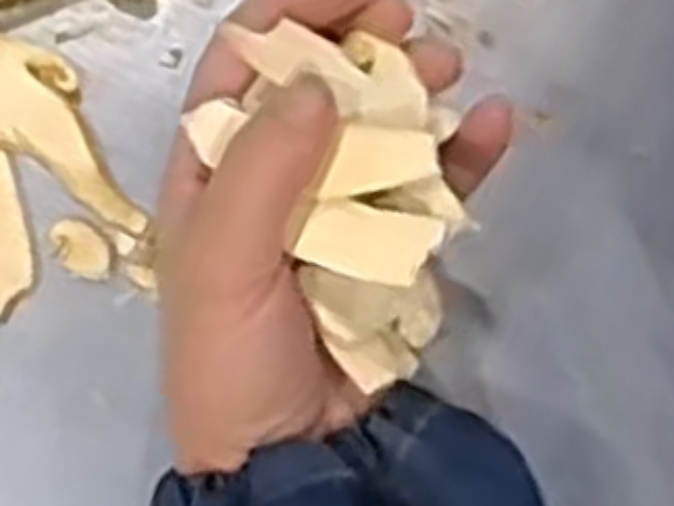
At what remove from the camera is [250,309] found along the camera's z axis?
328mm

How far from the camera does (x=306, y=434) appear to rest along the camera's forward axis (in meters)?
0.341

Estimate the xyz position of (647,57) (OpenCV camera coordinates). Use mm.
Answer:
(91, -57, 423)

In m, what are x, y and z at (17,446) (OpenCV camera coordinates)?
(-0.089, 0.054, 0.395)

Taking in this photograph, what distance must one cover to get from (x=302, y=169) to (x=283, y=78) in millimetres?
22

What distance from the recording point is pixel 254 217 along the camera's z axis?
0.322 metres

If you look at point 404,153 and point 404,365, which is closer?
point 404,153

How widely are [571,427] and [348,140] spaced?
128 mm

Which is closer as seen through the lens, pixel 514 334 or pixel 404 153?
pixel 404 153

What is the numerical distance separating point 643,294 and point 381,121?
119 millimetres

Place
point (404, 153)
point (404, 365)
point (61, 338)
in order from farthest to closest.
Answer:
point (61, 338), point (404, 365), point (404, 153)

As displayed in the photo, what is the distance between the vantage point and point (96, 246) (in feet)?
1.323

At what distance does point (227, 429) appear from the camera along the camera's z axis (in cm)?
33.5

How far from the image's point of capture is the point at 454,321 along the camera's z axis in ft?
1.345

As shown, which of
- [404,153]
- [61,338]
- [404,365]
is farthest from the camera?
[61,338]

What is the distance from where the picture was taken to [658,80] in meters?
0.422

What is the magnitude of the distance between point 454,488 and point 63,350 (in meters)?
0.125

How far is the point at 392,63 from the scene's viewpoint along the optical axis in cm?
34.1

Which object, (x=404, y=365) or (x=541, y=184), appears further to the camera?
(x=541, y=184)

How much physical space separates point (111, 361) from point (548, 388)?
0.124 m

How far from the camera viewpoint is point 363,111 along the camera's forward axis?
0.332 m

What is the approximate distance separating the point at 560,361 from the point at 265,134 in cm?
13.3

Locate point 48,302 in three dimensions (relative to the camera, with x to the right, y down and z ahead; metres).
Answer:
(-0.082, 0.014, 0.400)
